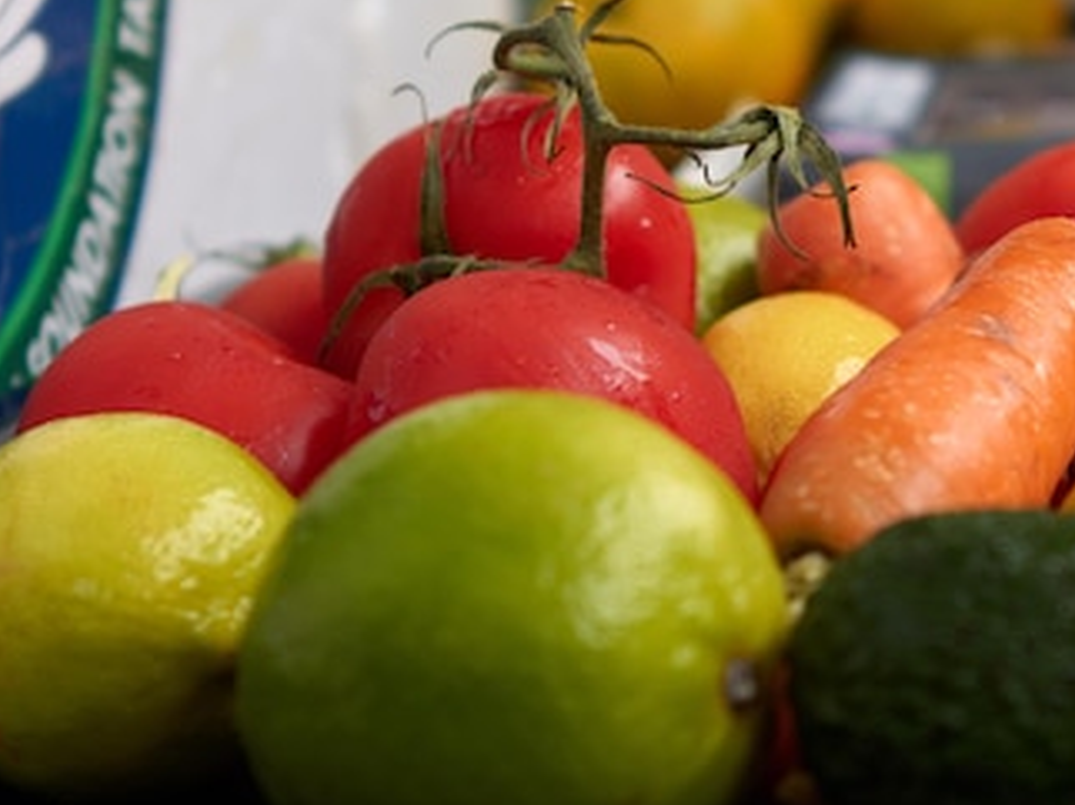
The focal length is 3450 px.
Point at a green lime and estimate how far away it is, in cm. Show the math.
Position in the image: (512, 642)
Edges: (238, 723), (779, 562)
Apparent span = √((779 − 238)² + (723 − 562)²) = 564 px
True span ≈ 6.8 cm
Depth = focal length × true span / apparent span = 3450 × 6.8 / 564 = 41.6 cm
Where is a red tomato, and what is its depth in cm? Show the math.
Position in the image: (552, 355)
Edges: (378, 325), (732, 385)
Apparent span = √((732 − 378)² + (385 − 325)²) = 359 px
True span ≈ 5.0 cm
Depth = focal length × true span / apparent span = 3450 × 5.0 / 359 = 48.1 cm
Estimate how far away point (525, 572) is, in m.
0.414
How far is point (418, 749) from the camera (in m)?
0.410
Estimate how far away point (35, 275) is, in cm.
63.4
